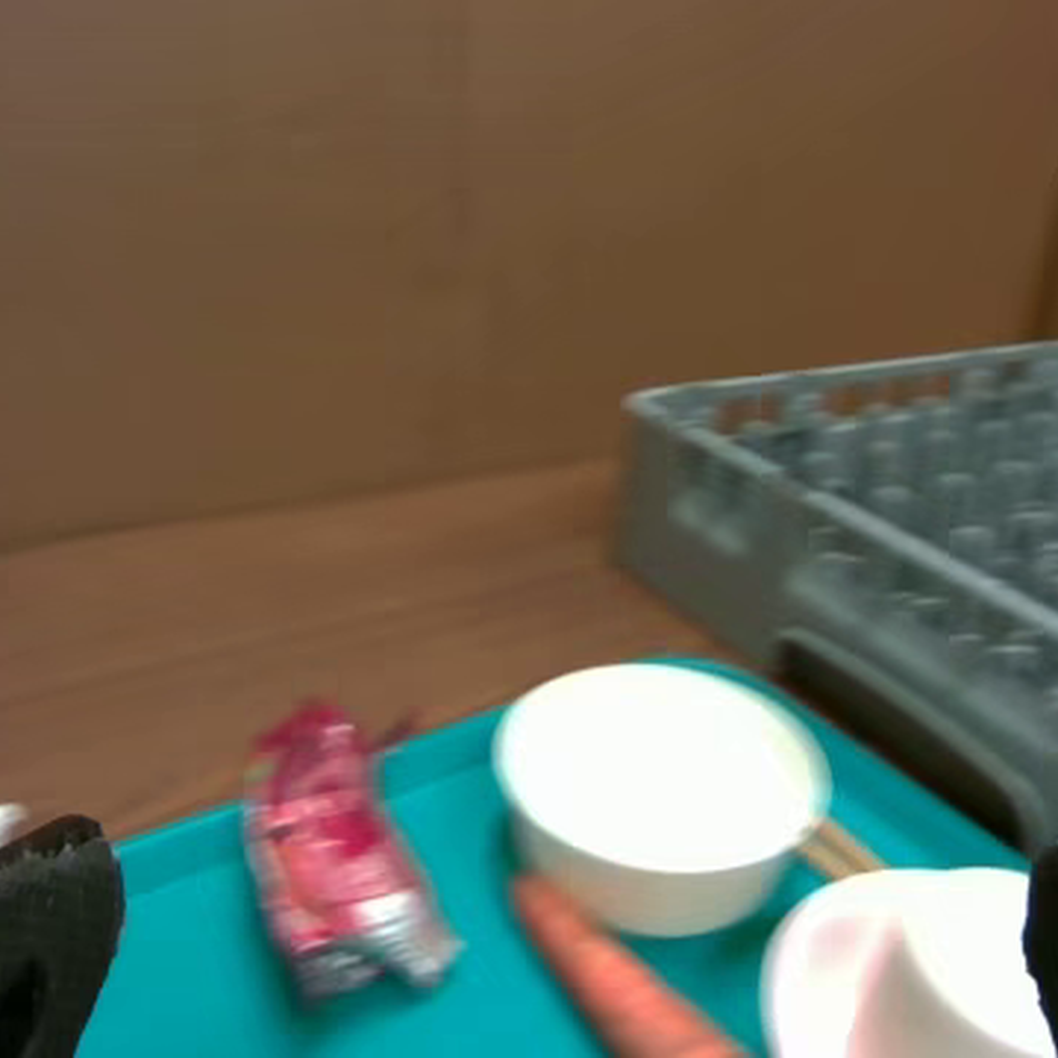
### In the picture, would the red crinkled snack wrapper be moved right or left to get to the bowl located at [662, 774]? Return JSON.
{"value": "right"}

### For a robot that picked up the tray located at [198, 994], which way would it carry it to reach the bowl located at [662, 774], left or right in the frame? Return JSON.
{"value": "right"}

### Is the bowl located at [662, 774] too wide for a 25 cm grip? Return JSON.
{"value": false}

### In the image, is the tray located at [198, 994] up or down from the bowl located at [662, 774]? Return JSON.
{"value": "down"}

